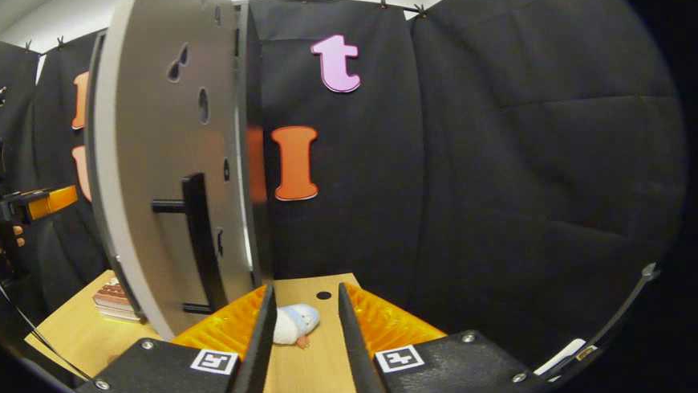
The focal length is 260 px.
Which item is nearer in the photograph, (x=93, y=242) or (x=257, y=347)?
(x=257, y=347)

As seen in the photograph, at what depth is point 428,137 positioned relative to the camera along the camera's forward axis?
1011 mm

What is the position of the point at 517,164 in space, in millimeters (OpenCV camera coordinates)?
(533, -92, 676)

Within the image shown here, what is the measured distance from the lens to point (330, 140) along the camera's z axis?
952 mm

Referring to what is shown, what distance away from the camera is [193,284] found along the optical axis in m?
0.169

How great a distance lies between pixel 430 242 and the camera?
1.080m

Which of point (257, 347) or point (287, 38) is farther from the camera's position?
point (287, 38)

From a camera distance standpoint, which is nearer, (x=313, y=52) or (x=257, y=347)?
(x=257, y=347)

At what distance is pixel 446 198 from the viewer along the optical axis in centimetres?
98.2

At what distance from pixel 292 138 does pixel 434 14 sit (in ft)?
2.797

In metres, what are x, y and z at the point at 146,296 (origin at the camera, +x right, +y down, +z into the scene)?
(-0.105, 0.067, 0.098)

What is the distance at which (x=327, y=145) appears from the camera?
954 mm

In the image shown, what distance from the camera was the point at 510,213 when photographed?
2.353ft

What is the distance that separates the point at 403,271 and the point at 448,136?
2.288 ft

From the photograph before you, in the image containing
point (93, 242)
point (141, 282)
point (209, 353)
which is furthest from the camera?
point (93, 242)

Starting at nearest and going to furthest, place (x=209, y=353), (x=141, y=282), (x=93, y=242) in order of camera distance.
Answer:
(x=209, y=353) → (x=141, y=282) → (x=93, y=242)

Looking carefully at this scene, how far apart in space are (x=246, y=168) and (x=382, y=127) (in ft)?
2.273

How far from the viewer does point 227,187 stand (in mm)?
341

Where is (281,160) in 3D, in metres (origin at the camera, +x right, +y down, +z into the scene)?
(-0.248, -0.149, 0.910)

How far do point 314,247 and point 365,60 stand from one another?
901mm

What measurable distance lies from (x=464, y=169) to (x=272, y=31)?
940 millimetres

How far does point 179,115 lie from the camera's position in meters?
0.154

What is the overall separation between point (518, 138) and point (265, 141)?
0.862 metres
